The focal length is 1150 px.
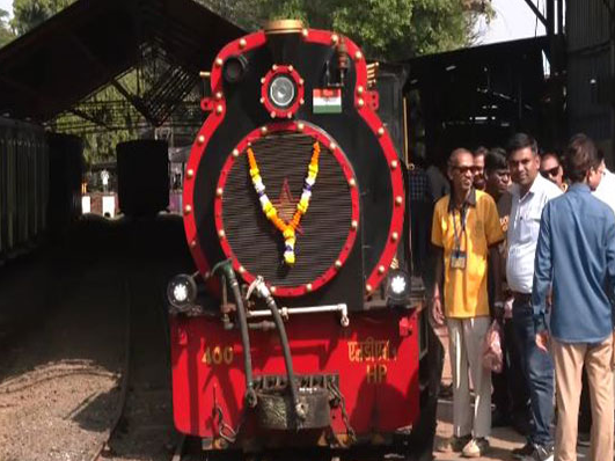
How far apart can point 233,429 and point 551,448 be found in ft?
7.06

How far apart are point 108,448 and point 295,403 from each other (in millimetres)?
2147

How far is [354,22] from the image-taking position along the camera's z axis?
118 ft

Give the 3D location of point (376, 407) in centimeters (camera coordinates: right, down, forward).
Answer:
(47, 119, 775)

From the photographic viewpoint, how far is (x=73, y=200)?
108 ft

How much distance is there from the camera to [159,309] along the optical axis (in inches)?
654

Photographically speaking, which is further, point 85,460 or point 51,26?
point 51,26

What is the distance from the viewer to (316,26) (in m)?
38.0

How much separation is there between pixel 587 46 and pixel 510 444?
11.3 meters

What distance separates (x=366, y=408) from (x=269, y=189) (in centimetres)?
162

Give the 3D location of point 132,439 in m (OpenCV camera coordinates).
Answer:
(-1.41, 1.68, 9.21)

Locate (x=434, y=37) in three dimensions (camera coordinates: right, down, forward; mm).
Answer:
(4140, -6267, 37325)

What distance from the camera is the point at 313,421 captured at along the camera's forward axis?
732 centimetres

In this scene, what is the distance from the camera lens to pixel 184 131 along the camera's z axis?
6136 cm

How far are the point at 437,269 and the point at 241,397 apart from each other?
1.57m

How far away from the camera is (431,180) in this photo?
13.6 metres

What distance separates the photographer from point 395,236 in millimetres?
7736

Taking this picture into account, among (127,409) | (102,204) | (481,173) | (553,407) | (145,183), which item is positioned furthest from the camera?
(102,204)

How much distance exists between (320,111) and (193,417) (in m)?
2.23

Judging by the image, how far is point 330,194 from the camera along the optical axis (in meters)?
7.58

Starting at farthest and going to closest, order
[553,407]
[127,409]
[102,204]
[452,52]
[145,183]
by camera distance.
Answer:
[102,204] → [145,183] → [452,52] → [127,409] → [553,407]

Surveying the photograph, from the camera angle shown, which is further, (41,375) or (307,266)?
(41,375)
